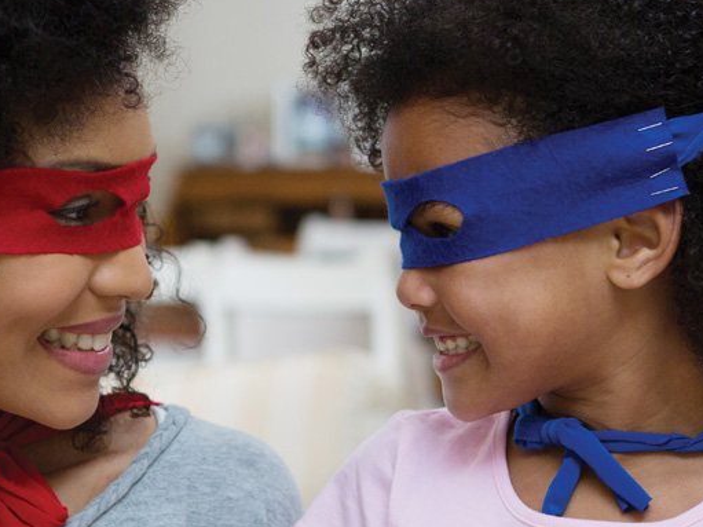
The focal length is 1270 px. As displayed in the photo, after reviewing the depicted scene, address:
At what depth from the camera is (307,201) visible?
7.22m

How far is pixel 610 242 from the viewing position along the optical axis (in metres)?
1.13

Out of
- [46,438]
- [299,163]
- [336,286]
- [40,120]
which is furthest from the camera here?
[299,163]

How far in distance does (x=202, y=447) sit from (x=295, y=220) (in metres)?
6.18

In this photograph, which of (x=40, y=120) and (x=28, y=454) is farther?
(x=28, y=454)

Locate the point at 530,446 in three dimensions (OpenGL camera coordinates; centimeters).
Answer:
(16, -17, -119)

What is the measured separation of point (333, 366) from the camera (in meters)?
2.06

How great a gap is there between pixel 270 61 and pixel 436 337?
22.4 ft

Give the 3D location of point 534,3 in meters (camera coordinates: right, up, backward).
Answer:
(0.16, 0.23, -1.12)

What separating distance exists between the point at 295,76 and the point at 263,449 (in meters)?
6.51

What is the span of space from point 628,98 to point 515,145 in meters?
0.10

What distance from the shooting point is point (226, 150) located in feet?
25.4

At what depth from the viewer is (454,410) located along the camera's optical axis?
1.15m

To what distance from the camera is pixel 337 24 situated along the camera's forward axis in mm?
1262

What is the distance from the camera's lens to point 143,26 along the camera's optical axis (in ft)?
3.68

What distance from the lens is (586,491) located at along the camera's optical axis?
45.3 inches

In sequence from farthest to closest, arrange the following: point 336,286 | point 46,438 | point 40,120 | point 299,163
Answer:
point 299,163
point 336,286
point 46,438
point 40,120

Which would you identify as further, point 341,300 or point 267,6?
point 267,6

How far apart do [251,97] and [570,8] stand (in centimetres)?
689

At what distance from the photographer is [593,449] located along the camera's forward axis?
1.12 metres

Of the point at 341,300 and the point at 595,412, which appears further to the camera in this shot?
the point at 341,300

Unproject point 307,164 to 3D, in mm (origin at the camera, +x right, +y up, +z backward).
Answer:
(-262, 585, -7501)

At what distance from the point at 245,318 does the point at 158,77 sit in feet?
7.85
